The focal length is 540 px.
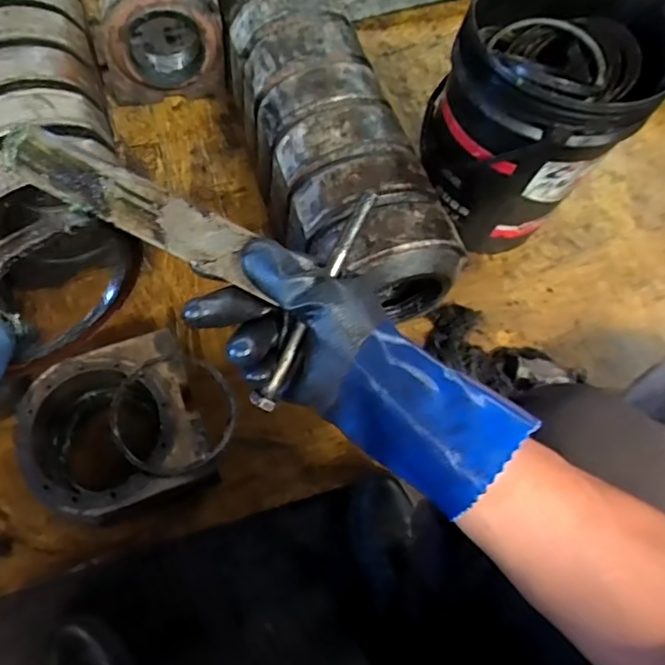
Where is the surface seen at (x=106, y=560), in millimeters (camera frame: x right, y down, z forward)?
(-321, 323, 750)

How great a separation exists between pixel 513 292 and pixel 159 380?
701mm

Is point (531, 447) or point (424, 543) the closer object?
point (531, 447)

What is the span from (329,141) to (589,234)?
26.78 inches

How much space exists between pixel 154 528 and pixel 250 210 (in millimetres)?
618

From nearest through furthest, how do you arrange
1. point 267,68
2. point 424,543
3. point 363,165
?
point 424,543 → point 363,165 → point 267,68

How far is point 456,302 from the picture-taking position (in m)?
1.049

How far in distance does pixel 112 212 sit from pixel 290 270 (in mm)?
128

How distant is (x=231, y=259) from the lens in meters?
0.347

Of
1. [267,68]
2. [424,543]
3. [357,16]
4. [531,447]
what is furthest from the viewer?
[357,16]

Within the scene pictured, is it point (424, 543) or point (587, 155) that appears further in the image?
point (587, 155)

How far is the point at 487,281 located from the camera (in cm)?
109.1

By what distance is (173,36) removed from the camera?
4.116ft

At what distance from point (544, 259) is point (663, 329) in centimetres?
27.7

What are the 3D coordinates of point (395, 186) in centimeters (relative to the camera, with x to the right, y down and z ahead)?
(9.1, -21.8, 82.1)

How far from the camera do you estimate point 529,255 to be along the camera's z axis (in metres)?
1.148

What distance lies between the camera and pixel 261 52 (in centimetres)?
94.2

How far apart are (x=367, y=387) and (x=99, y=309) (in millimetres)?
256

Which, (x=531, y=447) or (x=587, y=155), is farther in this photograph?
(x=587, y=155)

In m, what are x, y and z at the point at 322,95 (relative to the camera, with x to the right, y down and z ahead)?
(-0.017, -0.379, 0.864)

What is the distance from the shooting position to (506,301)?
1.085 metres

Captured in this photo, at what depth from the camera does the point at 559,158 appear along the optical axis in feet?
2.820

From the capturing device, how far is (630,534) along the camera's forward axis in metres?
0.317
